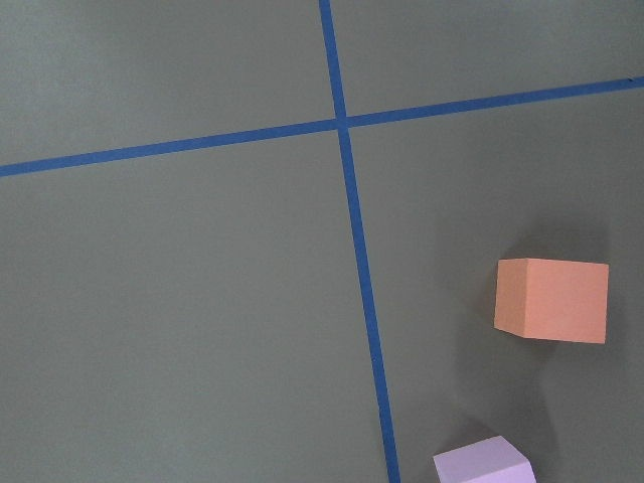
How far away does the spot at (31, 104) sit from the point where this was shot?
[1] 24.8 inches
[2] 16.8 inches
2
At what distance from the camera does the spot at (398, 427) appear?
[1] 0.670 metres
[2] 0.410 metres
2
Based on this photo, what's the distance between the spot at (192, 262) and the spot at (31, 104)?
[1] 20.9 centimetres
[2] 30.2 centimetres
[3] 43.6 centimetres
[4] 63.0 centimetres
1
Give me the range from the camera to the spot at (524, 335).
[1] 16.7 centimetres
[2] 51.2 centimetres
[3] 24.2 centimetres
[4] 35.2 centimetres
4
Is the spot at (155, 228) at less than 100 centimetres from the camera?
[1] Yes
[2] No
1
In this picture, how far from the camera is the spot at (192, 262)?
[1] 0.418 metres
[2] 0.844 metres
1
